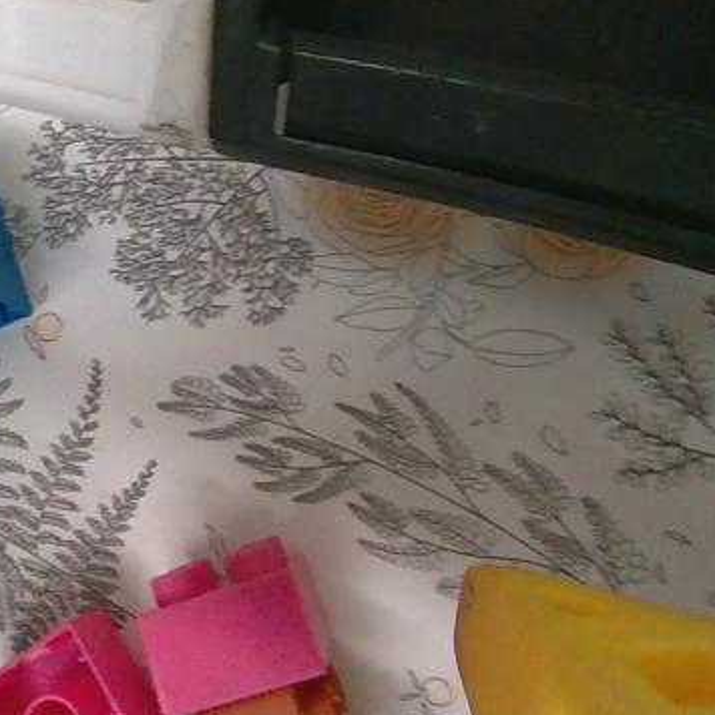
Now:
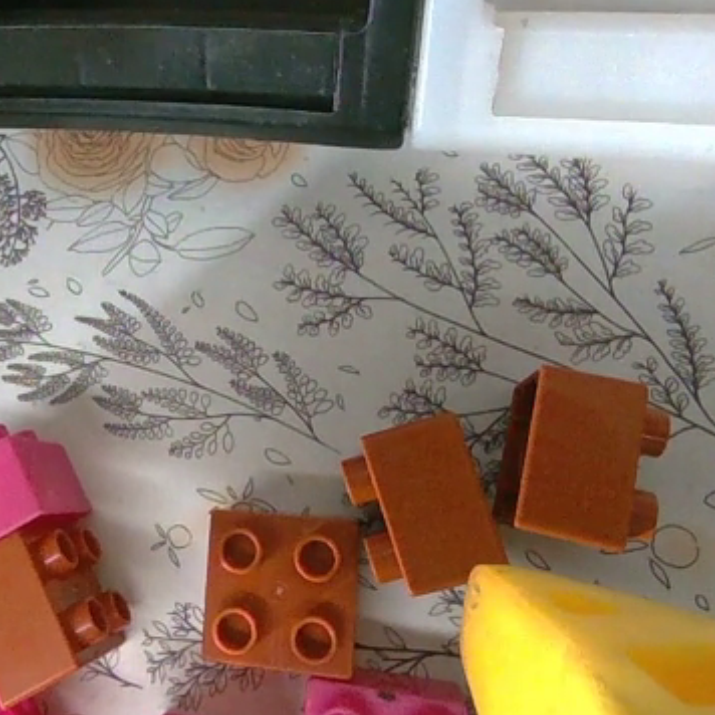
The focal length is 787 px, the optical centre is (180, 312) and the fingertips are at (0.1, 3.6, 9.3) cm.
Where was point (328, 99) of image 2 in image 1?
out of view
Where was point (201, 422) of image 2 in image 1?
[481, 562]
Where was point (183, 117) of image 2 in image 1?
[565, 215]
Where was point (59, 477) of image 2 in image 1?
[316, 606]
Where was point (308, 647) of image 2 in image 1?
out of view
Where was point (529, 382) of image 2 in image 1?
out of view
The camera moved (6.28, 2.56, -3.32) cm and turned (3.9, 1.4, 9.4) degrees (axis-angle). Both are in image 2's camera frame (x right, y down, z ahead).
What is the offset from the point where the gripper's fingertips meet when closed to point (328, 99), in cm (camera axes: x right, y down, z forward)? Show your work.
Same point in image 1: out of view, so can't triangulate
Depth ≈ 17.2 cm
Right of the camera = (x − centre x) × depth ÷ focal length = (328 − 180) × 17.2 ÷ 787 = 3.2 cm
Down from the camera = (y − centre y) × depth ÷ focal length = (99 − 312) × 17.2 ÷ 787 = -4.7 cm
Offset = (right, down, depth) − fingertips = (3.2, -4.7, 17.2) − (0.1, 3.6, 9.3) = (3.1, -8.3, 7.9) cm
Is that point where the fingertips would close? no
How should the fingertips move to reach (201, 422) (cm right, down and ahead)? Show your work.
Same point in image 1: (481, 562)
Lens distortion: small
Corrected for the turn = (481, 562) rotated by (-3.9, -1.4, -9.4) degrees = (507, 567)
Parallax in x = 507 − 201 = 306 px
Pixels from centre = 507 − 180 = 327 px
Depth = (focal length × move right − pixels from centre × move ahead) ÷ parallax = (787 × 6.28 − 327 × (-3.32)) ÷ 306 = (4942.36 − (-1085.64)) ÷ 306 = 6028 ÷ 306 = 19.7 cm
Right of the camera = (x − centre x) × depth ÷ focal length = (201 − 180) × 19.7 ÷ 787 = 0.5 cm
Down from the camera = (y − centre y) × depth ÷ focal length = (422 − 312) × 19.7 ÷ 787 = 2.8 cm
Offset = (right, down, depth) − fingertips = (0.5, 2.8, 19.7) − (0.1, 3.6, 9.3) = (0.4, -0.8, 10.4) cm
Is that point where the fingertips would close? no
